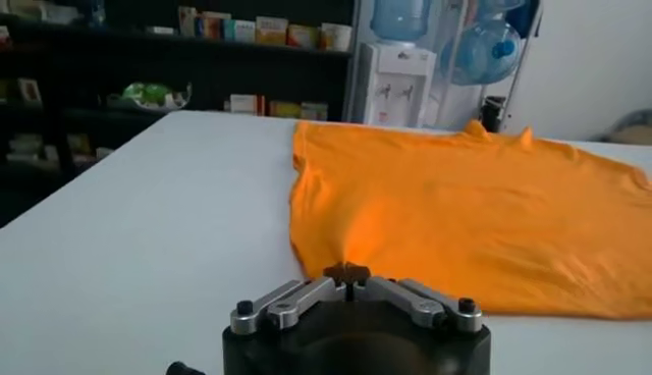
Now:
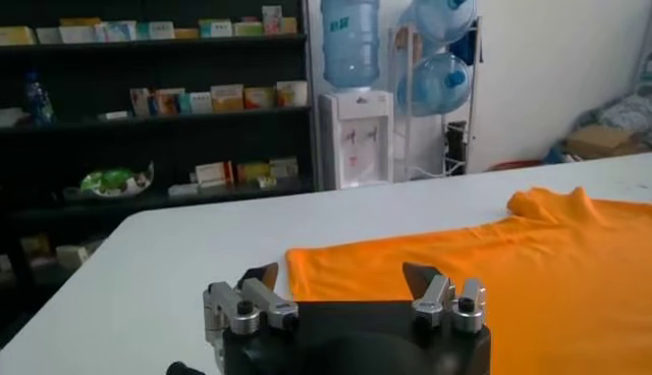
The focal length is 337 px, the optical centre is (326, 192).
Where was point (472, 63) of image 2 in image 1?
[525, 36]
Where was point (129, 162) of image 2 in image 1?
[170, 81]
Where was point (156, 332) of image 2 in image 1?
[189, 191]
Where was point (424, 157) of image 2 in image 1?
[454, 127]
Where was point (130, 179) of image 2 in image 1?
[169, 95]
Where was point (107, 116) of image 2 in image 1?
[155, 30]
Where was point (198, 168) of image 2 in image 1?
[232, 97]
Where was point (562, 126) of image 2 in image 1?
[606, 123]
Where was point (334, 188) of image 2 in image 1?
hidden
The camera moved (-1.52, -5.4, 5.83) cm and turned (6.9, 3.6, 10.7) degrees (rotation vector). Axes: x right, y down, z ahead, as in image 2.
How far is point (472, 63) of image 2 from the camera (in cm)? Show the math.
Match in image 1: (525, 36)
Lens distortion: small
Without the rotation = (525, 36) rotated by (-6.9, -3.6, -10.7) degrees = (463, 58)
Shift in x = 463 - 472 = -9 px, too small to triangulate
Estimated depth ≈ 157.3 cm
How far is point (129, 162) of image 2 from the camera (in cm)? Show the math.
Match in image 1: (170, 81)
Lens distortion: small
Without the rotation = (170, 81) rotated by (-6.9, -3.6, -10.7) degrees = (134, 154)
Shift in y = 154 - 162 = -8 px, too small to triangulate
Estimated depth ≈ 171.6 cm
